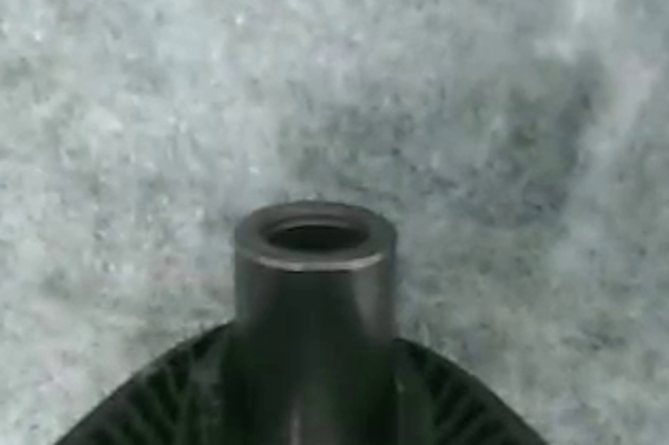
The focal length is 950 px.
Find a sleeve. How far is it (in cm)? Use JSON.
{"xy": [312, 291], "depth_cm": 10.7}
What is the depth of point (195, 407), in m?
0.11
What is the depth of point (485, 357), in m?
0.14
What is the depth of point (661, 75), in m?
0.13
